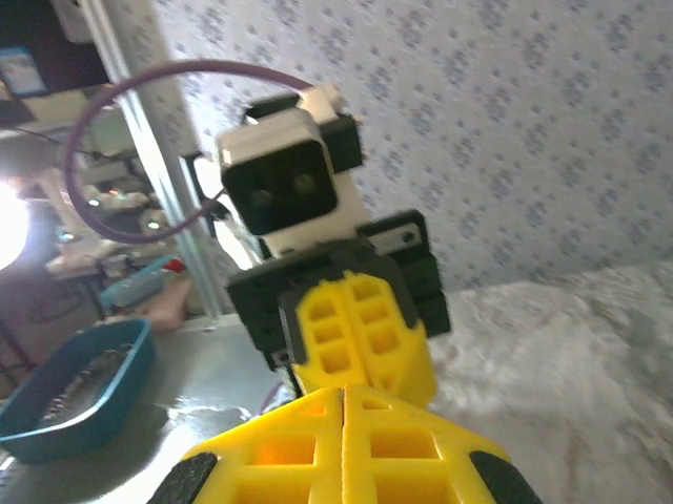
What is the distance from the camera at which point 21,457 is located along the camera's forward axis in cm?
52.8

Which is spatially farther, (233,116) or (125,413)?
(233,116)

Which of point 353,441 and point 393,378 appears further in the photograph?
point 393,378

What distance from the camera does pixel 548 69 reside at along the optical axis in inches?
24.08

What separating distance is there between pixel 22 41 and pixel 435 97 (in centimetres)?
66.5

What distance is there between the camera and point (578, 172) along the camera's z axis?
67.3 centimetres

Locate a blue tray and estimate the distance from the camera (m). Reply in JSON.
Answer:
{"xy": [74, 404], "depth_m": 0.629}

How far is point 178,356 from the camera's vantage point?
2.304 feet

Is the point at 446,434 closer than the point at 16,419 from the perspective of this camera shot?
Yes

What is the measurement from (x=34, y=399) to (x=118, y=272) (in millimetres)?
629

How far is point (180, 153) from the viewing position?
0.69 meters

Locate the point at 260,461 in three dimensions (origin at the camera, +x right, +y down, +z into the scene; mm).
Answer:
(-13, 36, 71)

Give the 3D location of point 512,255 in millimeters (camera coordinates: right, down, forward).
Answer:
(316, 6, 741)

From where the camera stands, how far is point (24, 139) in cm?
74.2

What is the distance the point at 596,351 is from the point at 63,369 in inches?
31.65

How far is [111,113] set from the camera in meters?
0.76

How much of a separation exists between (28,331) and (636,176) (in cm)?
340.6

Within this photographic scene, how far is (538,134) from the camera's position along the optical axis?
0.65 metres
